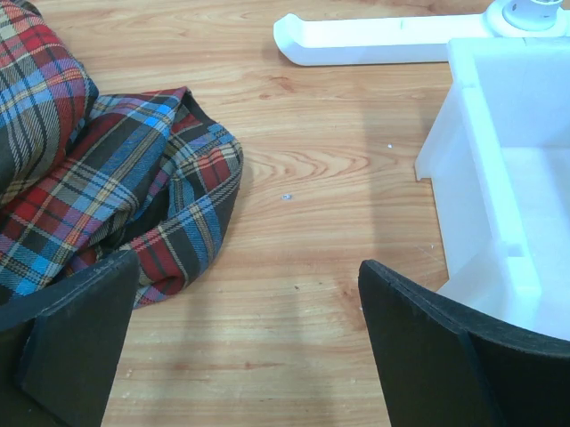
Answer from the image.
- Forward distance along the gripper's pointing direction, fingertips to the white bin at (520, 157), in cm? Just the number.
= 11.4
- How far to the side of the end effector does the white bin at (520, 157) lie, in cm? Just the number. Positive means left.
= -17.7
